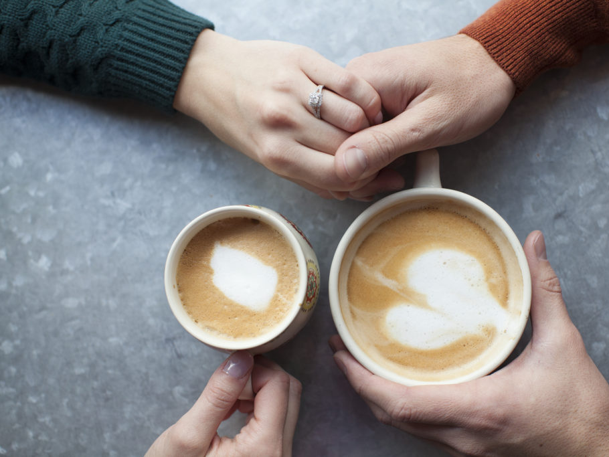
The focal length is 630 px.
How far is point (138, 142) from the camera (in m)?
0.443
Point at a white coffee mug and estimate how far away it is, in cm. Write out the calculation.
Position in the image: (396, 207)
Edge pixels: (419, 154), (462, 380)
Size in pixels = √((462 - 419)² + (380 - 154)²) = 230 px
Actual size ≈ 14.0 cm
Distance = focal length × actual size / size in pixels = 630 × 14.0 / 230 = 38.3 cm
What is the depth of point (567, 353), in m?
0.382
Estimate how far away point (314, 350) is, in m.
0.437
